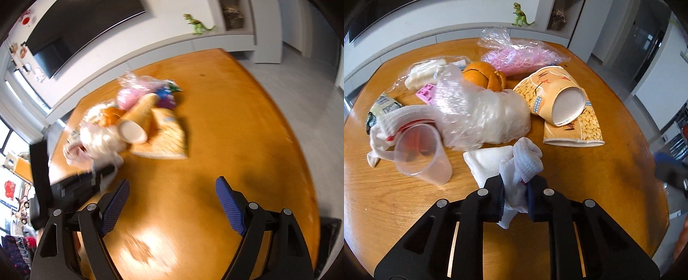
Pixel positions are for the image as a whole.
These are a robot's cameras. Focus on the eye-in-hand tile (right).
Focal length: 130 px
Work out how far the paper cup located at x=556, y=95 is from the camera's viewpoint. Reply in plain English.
Close to 0.127 meters.

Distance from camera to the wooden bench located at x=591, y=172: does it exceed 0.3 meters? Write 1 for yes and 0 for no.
0

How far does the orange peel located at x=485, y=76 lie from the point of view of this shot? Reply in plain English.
Its depth is about 0.153 meters.

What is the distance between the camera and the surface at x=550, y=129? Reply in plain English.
Approximately 0.162 meters.

